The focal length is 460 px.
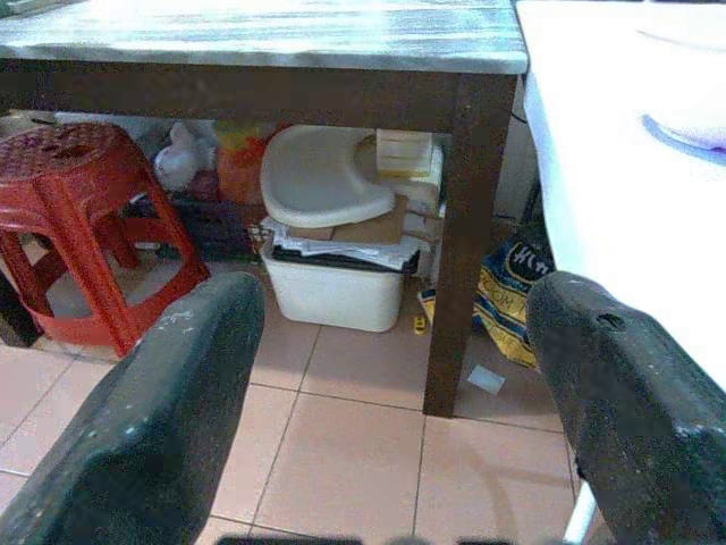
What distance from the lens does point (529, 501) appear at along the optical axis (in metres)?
0.808

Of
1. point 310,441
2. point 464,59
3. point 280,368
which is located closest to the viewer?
point 464,59

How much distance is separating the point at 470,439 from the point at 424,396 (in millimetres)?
119

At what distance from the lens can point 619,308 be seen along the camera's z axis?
0.080 m

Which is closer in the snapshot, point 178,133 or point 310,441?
point 310,441

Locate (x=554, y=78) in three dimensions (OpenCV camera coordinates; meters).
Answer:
(0.158, -0.164, 0.397)

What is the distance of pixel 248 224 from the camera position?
1232mm

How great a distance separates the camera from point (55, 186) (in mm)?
810

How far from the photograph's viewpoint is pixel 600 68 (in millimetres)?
407

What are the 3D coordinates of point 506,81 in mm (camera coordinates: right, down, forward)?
(142, -195, 478)

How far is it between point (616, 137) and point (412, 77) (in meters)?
0.253

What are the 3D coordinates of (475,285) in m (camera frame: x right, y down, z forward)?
(0.159, 0.022, 0.691)

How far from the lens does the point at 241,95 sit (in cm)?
54.6

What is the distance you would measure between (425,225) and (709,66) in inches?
29.66

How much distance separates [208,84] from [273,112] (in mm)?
81

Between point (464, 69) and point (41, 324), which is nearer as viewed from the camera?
point (464, 69)

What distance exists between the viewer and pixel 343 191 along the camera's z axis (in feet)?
3.385

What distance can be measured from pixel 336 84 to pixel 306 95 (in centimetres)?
3.9

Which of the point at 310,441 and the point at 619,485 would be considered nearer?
the point at 619,485

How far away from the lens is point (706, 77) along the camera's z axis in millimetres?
255

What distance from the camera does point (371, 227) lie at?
98.6 cm

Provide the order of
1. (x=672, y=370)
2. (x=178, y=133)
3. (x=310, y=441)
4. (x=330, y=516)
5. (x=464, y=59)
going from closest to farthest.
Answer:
(x=672, y=370) < (x=464, y=59) < (x=330, y=516) < (x=310, y=441) < (x=178, y=133)

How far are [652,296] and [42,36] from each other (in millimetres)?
692
